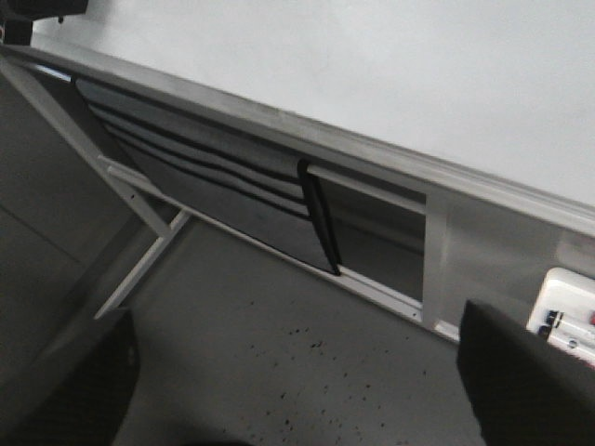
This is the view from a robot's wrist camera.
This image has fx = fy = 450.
How far from the point at x=258, y=55 is the whiteboard @ x=372, y=65?
a. 196 mm b. 50 mm c. 99 mm
c.
Which of these two is further from the camera: the whiteboard @ x=372, y=65, the point at x=258, y=55?
a. the point at x=258, y=55 b. the whiteboard @ x=372, y=65
a.
The point at x=510, y=321 — depth?
a. 368 mm b. 191 mm c. 99 mm d. 51 mm
c.
Estimate depth: the point at x=319, y=282.
a. 1195 mm b. 2244 mm
a.
From where the camera stands, is the point at x=503, y=375 or the point at x=525, y=22 closer?
a. the point at x=525, y=22 b. the point at x=503, y=375
b.
What's the depth of the point at x=212, y=229 in this frame?
a. 1346 mm b. 917 mm
a.
Quick one: depth of the point at x=415, y=185?
a. 342 mm b. 159 mm
a.
Straight-line distance, the point at x=525, y=22 to the point at x=510, y=321?
a. 450 mm b. 103 mm c. 215 mm
c.
